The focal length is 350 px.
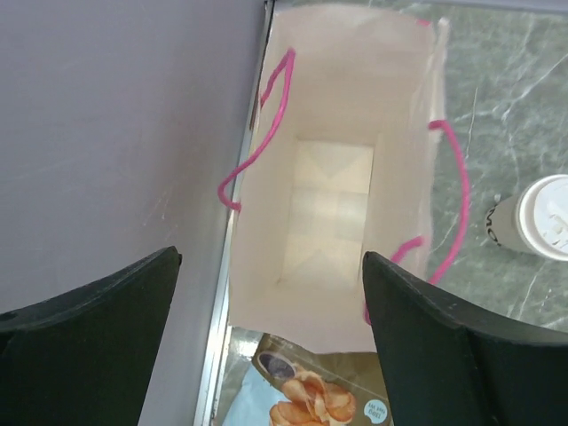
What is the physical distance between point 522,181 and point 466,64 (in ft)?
0.597

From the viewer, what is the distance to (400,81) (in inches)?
11.18

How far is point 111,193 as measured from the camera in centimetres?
22.4

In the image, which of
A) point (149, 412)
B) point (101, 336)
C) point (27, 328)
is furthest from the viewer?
point (149, 412)

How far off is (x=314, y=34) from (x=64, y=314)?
24.7cm

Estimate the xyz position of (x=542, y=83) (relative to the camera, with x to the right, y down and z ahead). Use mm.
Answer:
(361, -182, 477)

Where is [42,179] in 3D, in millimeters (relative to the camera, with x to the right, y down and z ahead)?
(-117, -17, 167)

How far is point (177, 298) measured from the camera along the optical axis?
367 mm

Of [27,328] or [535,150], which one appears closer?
[27,328]

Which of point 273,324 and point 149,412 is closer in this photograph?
point 273,324

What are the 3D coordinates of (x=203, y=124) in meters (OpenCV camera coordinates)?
(-0.084, -0.096, 0.369)

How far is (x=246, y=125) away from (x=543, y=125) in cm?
42.0

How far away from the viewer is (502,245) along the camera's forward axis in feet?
1.417

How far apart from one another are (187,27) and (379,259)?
269 mm

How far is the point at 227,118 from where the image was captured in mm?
451

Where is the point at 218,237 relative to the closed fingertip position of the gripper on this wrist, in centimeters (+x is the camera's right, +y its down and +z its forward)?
(-8.6, 1.4, 34.8)

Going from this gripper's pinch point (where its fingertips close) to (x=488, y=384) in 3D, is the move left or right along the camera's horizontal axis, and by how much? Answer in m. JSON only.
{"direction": "right", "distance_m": 0.041}

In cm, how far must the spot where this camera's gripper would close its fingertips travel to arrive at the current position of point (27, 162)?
11.9

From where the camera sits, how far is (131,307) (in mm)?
105

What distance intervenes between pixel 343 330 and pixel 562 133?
465 mm

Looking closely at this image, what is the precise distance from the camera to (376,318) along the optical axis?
0.126 meters

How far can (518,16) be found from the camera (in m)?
0.490

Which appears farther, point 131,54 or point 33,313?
point 131,54

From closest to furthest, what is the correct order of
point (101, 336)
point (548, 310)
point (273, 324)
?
point (101, 336)
point (273, 324)
point (548, 310)

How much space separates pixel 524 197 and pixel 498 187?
11.9cm

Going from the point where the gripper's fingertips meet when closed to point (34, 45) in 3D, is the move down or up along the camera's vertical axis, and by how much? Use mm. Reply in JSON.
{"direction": "up", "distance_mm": 93}

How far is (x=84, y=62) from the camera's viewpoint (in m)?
0.183
